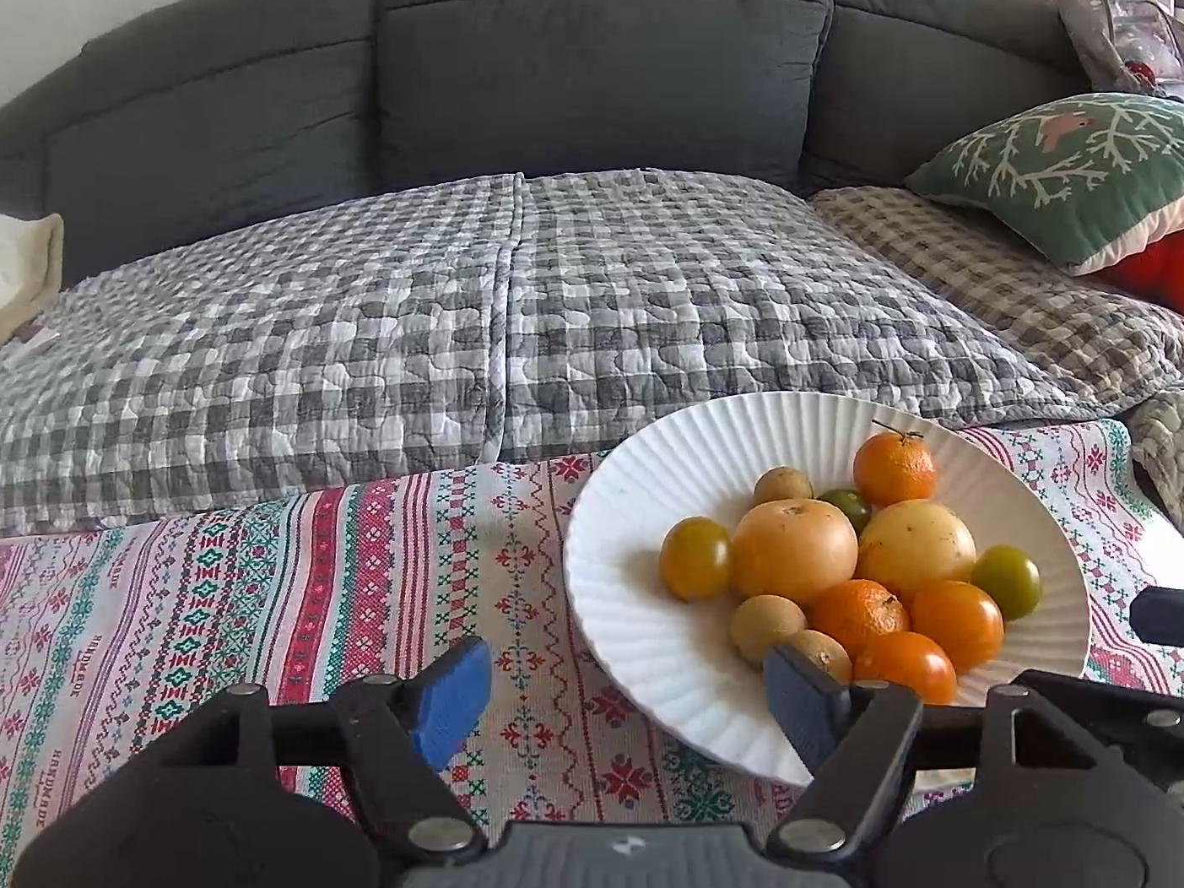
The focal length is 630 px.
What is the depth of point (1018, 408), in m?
0.32
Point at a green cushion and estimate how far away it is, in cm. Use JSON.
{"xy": [1103, 166], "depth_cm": 35.8}
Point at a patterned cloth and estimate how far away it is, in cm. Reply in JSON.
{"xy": [225, 605], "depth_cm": 25.3}
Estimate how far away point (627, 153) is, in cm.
68.1
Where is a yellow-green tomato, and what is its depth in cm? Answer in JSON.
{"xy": [695, 559], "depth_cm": 22.8}
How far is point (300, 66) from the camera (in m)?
0.60
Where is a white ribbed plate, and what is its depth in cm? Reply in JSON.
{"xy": [622, 555], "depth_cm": 24.1}
